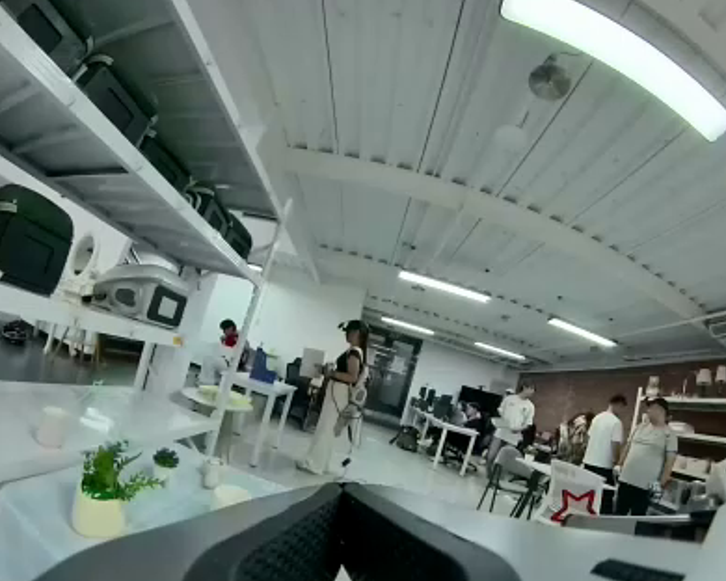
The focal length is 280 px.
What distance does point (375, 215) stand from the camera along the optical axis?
129.18 inches

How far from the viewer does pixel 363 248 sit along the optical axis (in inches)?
164.59

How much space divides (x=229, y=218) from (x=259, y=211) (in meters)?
0.380

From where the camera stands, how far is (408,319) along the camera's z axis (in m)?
4.864

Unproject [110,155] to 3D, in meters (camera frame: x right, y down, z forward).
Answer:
(-0.612, -0.369, 0.532)

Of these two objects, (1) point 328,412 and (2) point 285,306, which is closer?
(1) point 328,412

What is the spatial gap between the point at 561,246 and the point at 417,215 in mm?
1448

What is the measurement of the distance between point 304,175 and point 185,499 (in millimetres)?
2972

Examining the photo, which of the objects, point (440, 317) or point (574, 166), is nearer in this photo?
point (574, 166)

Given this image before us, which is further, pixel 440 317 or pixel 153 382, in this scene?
pixel 440 317

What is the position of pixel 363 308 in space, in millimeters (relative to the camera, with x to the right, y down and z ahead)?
(19, 311, 4990)

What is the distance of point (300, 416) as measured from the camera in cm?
414.0

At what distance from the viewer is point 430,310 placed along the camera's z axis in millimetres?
5071

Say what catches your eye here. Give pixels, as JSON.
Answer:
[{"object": "red star", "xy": [576, 503]}]

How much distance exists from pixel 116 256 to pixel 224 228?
9.621 ft

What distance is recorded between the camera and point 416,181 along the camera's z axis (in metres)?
2.471

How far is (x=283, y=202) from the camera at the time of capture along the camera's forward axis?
2948mm

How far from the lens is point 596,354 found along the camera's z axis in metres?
4.149
